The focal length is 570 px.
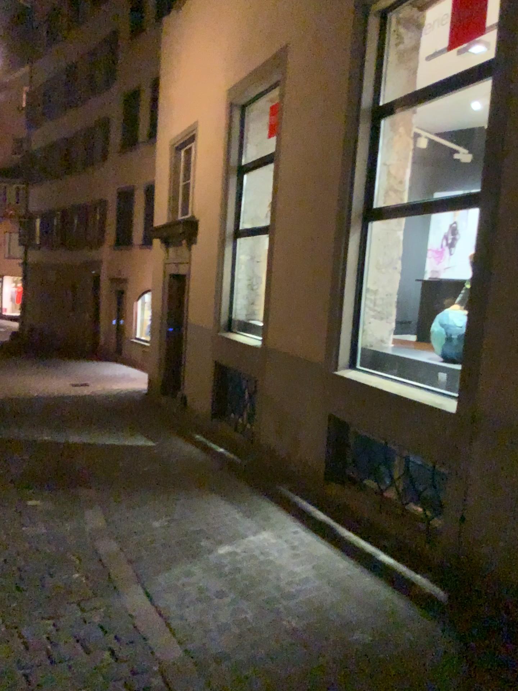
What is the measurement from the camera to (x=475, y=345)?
3.49m

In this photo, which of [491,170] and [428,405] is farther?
[428,405]

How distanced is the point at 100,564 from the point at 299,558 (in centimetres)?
131

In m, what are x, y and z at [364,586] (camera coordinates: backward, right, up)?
(-3.48, 0.65, -1.51)

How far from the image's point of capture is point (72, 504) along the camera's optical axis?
465 centimetres

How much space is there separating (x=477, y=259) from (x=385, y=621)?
213 cm

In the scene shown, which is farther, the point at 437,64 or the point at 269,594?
the point at 437,64

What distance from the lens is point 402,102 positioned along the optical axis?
4.50 meters

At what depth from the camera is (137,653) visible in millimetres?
2752

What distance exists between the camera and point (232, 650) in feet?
9.15

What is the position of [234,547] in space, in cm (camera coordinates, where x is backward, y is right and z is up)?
(-400, -16, -147)

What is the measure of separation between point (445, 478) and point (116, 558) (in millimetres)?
2221

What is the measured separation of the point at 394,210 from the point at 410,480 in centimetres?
205

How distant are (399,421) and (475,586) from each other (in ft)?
3.89

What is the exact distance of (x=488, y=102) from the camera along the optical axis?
338 centimetres

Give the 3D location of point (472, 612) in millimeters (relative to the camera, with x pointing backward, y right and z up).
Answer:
(-3191, 1195, -1533)

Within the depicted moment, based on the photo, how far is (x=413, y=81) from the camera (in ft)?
14.8

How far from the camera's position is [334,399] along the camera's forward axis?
495cm

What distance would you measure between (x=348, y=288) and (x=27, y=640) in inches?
136

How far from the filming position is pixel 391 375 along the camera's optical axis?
4.71 meters
